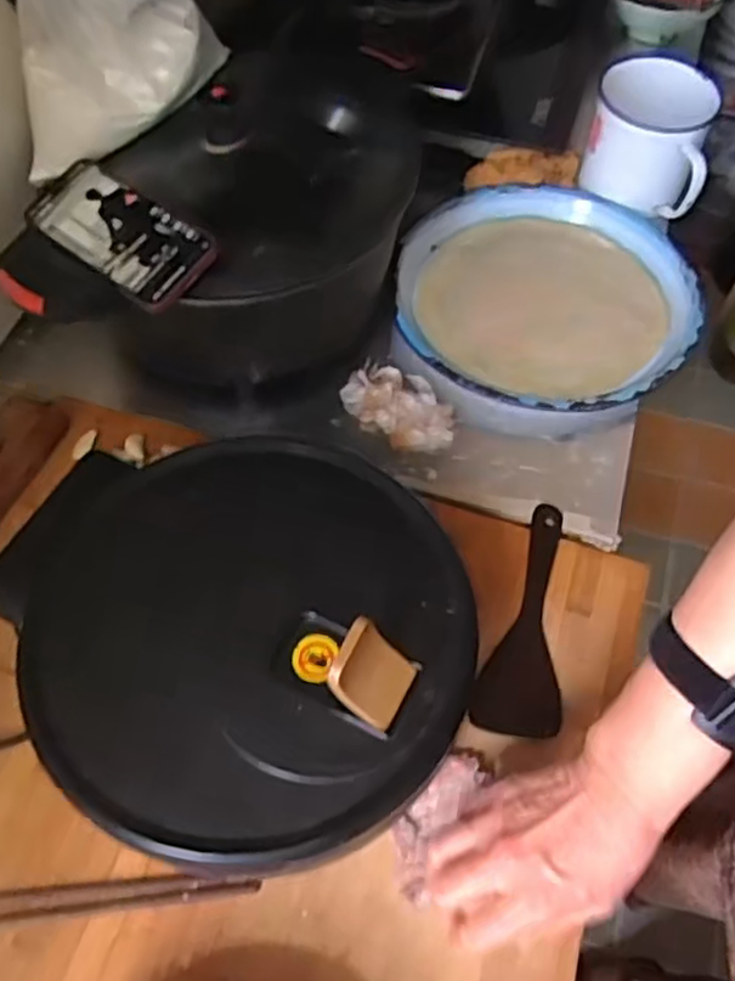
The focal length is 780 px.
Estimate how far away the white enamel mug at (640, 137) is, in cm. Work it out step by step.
Opposite edges: (678, 58), (640, 215)
Real size across the line of sight ≈ 17.2 cm
Size in pixels = √((678 − 640)² + (215 − 58)²) = 162 px
Depth = focal length × real size / size in pixels = 780 × 17.2 / 162 = 82.8 cm
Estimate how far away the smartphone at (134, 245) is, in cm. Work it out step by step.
Opposite edges: (46, 190), (196, 282)
Real size across the line of sight ≈ 14.0 cm
Size in pixels = √((196 − 46)² + (282 − 190)²) = 176 px
Depth = focal length × real size / size in pixels = 780 × 14.0 / 176 = 62.0 cm
